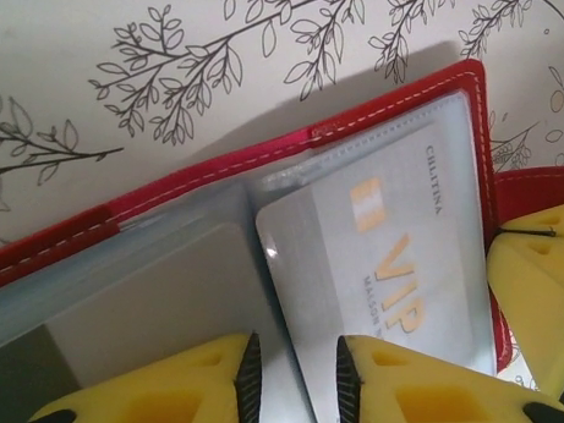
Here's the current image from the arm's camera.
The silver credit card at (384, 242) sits 0.109 m from the camera.
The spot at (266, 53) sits 0.099 m from the camera.
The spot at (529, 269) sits 0.119 m from the camera.
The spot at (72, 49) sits 0.080 m from the camera.
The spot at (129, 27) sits 0.084 m from the camera.
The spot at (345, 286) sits 0.105 m from the camera.
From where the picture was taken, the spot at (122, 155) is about 0.088 m away.
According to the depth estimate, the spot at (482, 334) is 0.135 m from the camera.
